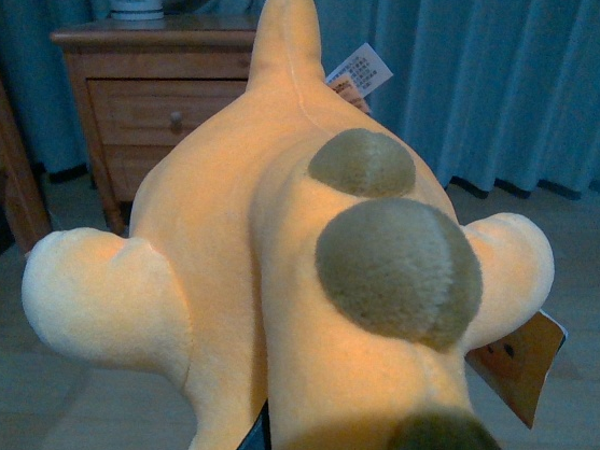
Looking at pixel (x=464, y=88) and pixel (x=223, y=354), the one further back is pixel (x=464, y=88).
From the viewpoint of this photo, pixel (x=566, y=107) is 127.9 cm away.
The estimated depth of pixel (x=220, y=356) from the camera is 11.9 cm.
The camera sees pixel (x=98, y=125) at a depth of 95.7 cm.
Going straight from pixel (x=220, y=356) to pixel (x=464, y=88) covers 127.8 cm.
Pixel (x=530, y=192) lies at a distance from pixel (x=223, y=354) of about 142.3 cm.
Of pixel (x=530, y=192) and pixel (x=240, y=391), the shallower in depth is pixel (x=240, y=391).
